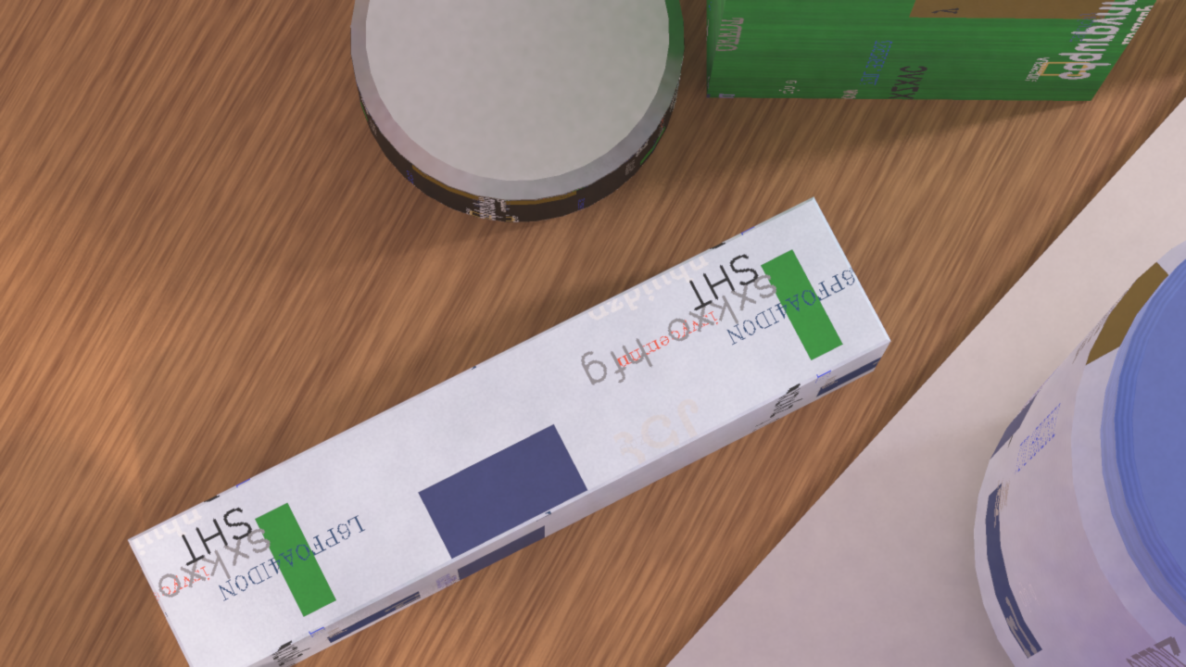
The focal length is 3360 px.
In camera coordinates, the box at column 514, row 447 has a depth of 82.3 centimetres.
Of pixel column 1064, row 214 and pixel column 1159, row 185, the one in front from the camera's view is pixel column 1159, row 185.
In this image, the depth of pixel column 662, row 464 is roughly 84.0 centimetres.
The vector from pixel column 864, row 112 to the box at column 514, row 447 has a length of 14.0 centimetres.
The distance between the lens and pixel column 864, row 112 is 88.6 centimetres.
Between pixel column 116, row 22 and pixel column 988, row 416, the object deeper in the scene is pixel column 116, row 22.
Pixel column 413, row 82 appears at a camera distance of 84.9 centimetres.
